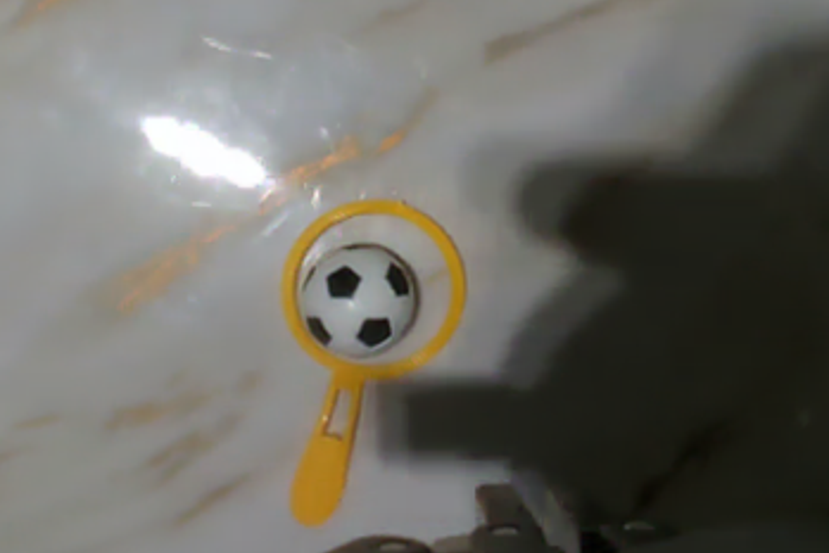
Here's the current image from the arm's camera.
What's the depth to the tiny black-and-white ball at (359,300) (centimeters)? 31.9
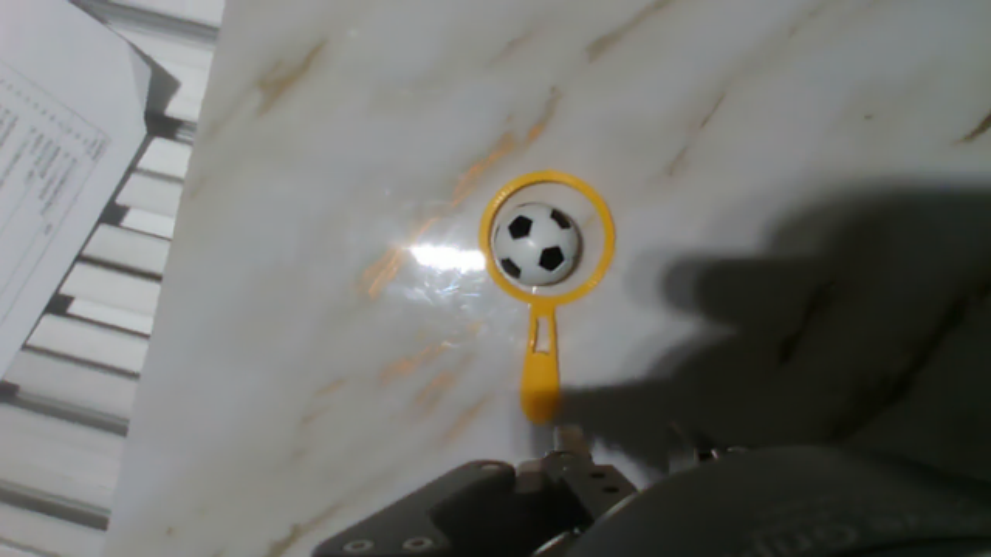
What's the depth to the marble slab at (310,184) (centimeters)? 31.9
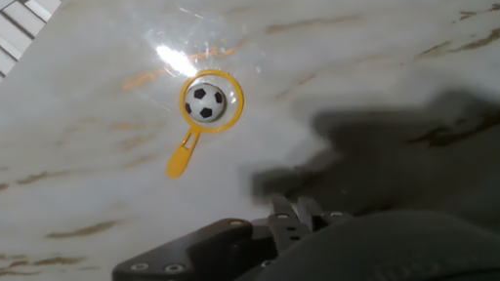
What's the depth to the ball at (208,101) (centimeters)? 38.2
